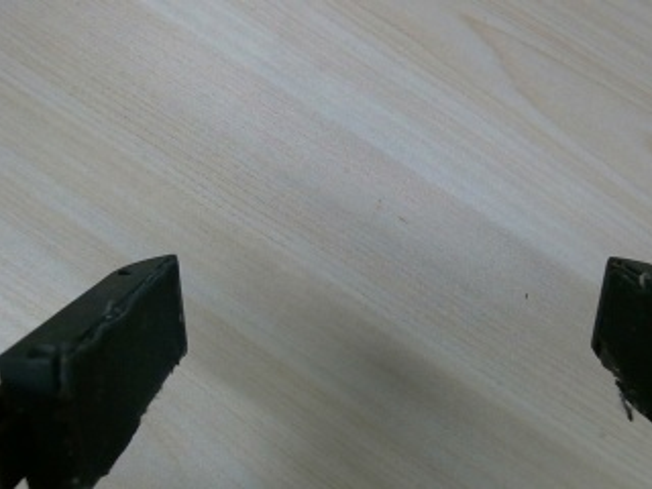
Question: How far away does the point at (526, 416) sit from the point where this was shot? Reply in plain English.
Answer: Looks like 142 mm.

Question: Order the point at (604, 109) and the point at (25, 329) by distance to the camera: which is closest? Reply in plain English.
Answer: The point at (25, 329), it seems.

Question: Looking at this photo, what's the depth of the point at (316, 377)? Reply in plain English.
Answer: Somewhere near 144 mm.

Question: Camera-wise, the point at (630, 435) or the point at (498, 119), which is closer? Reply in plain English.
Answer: Closer: the point at (630, 435)

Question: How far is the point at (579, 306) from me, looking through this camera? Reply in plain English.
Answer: 151 mm or so.

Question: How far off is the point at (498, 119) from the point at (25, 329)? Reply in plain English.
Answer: Approximately 180 mm.

